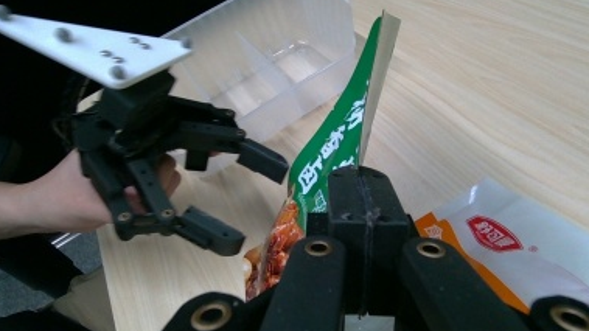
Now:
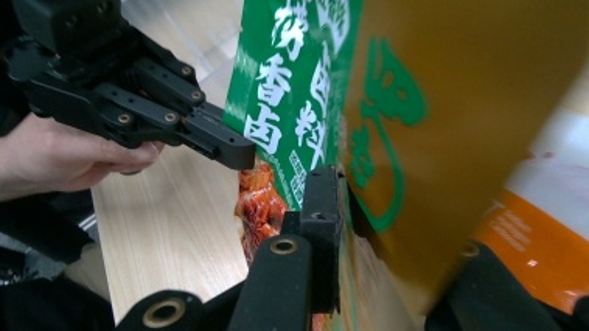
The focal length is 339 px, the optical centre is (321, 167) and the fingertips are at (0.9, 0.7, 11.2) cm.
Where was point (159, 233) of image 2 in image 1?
[167, 275]
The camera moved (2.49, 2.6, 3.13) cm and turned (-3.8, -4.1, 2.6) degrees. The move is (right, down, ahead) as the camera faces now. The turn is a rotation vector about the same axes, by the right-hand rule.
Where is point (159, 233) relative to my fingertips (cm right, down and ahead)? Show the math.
Same point in image 1: (167, 275)
Lens distortion: small
With the camera's turn undone = (167, 275) rotated by (3.8, 4.1, -2.6) degrees = (202, 254)
Shift in x = 202 − 159 = 43 px
Pixels from centre = 202 − 321 = -119 px
Depth = (focal length × move right − pixels from centre × move ahead) ÷ shift = (339 × 2.49 − (-119) × 3.13) ÷ 43 = (844.11 − (-372.47)) ÷ 43 = 1216.58 ÷ 43 = 28.3 cm
Right of the camera = (x − centre x) × depth ÷ focal length = (159 − 321) × 28.3 ÷ 339 = -13.5 cm
Down from the camera = (y − centre y) × depth ÷ focal length = (233 − 167) × 28.3 ÷ 339 = 5.5 cm
Offset = (right, down, depth) − fingertips = (-13.5, 5.5, 28.3) − (0.9, 0.7, 11.2) = (-14.4, 4.8, 17.1) cm
If I closed now, would that point be between the fingertips? no
